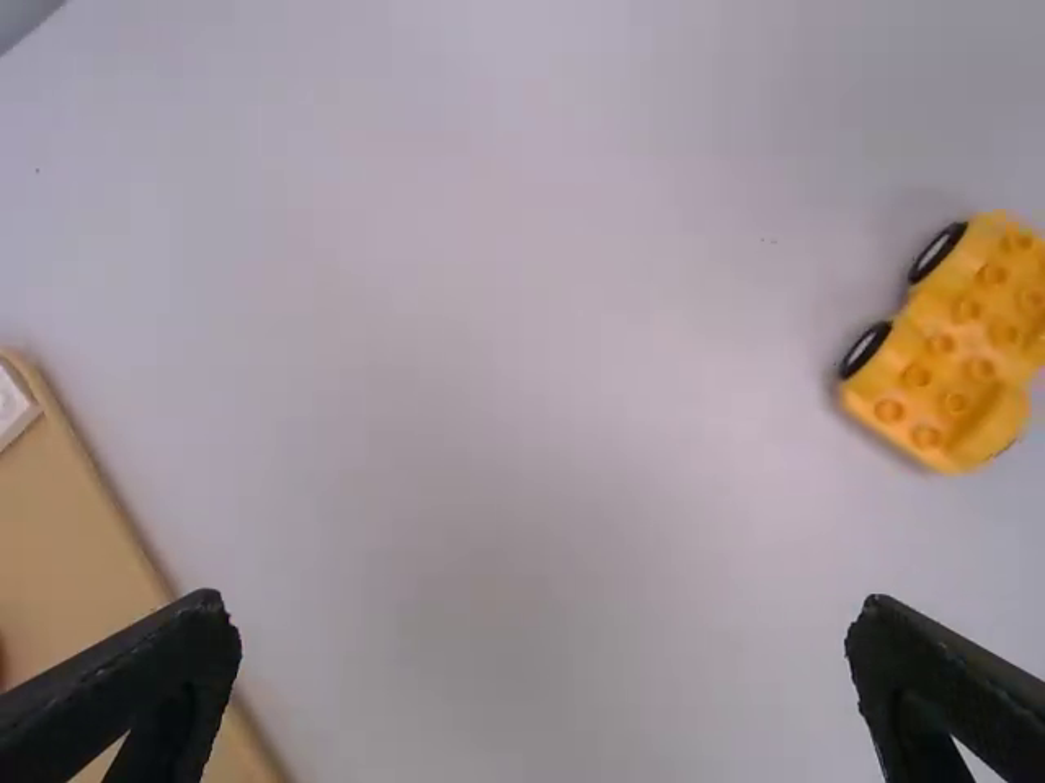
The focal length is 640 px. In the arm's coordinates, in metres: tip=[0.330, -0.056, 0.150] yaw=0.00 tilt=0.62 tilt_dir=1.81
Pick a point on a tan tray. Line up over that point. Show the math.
Tan tray: at (66, 563)
Going straight down, the gripper lands at: (612, 536)
Error right in the image ≈ -0.257 m
Error up in the image ≈ -0.014 m
Image right, in the arm's axes = (cos(yaw), sin(yaw)) = (cos(0.00), sin(0.00)) = (1.000, 0.000)
Image up, in the arm's axes = (-sin(yaw), cos(yaw)) = (0.000, 1.000)
Move = error right × image right + error up × image up = -0.257 × (1.000, 0.000) + (-0.014) × (0.000, 1.000) = (-0.257, -0.014) m
Goal = tip + move = (0.330, -0.056) + (-0.257, -0.014) = (0.073, -0.070) m
Distance to move = √((-0.257)² + (-0.014)²) = 0.257 m
Lined up already (within 0.02 m)? 0.257 ≥ 0.02, so no
